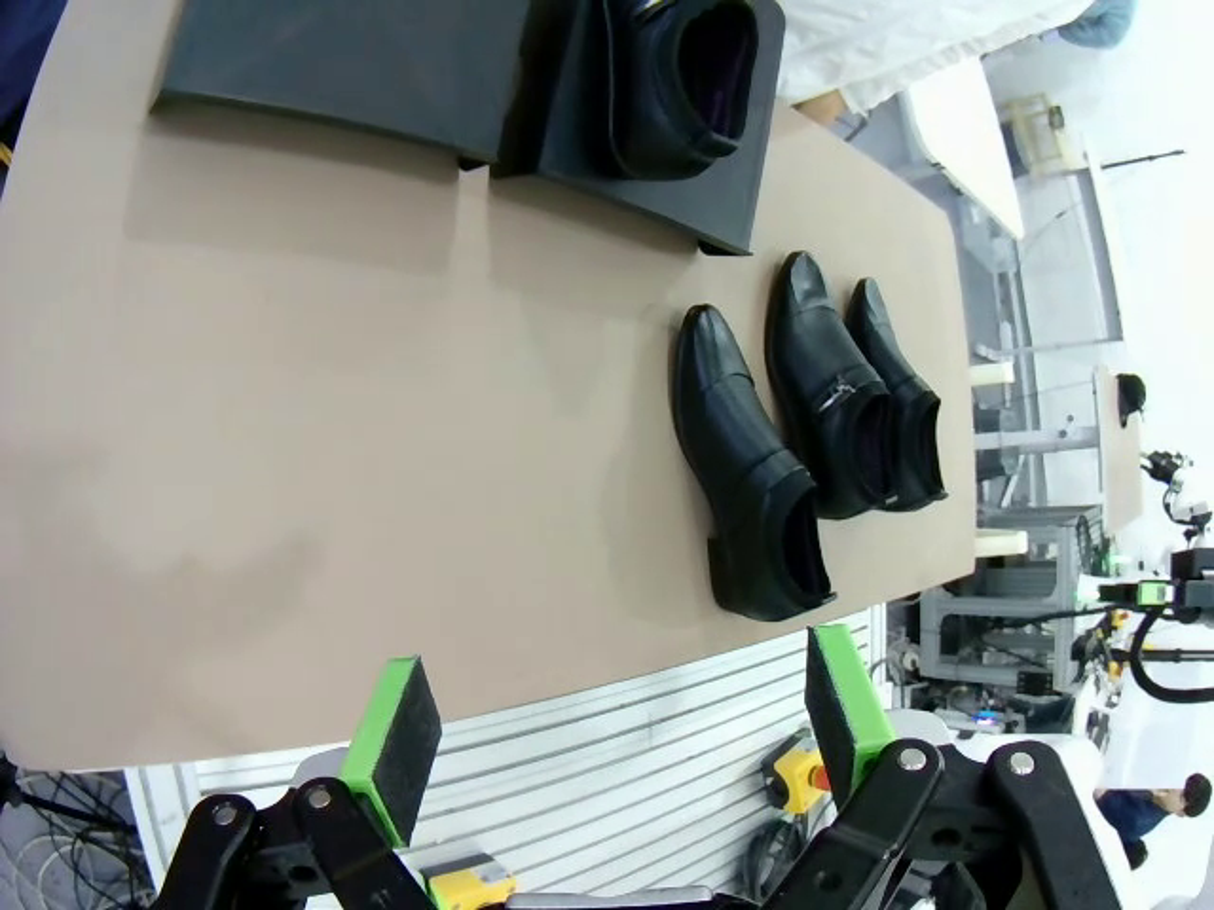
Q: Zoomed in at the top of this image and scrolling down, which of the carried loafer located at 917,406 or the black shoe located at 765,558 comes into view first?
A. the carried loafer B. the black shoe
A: A
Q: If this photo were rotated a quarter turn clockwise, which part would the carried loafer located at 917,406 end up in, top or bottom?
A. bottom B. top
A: A
